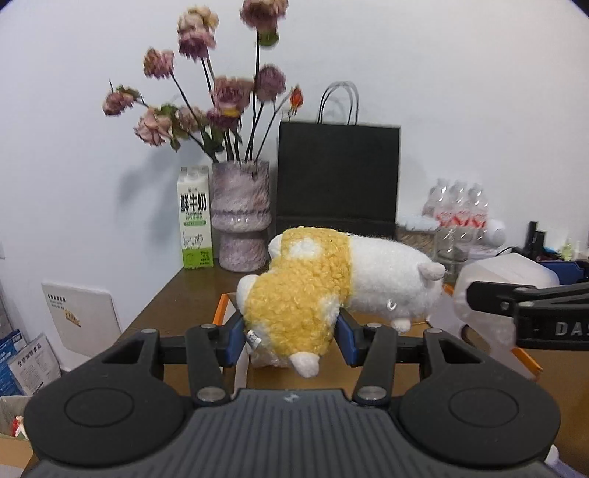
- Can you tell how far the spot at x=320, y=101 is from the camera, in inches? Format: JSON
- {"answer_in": 23.2}
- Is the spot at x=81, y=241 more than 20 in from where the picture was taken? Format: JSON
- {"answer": true}
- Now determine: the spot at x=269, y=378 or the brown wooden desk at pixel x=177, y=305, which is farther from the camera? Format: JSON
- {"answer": "brown wooden desk at pixel x=177, y=305"}
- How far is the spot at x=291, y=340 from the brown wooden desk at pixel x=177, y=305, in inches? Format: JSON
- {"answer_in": 15.6}
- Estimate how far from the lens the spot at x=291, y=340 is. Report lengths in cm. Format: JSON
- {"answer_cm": 12.5}
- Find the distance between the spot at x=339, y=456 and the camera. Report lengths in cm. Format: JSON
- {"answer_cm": 4.0}
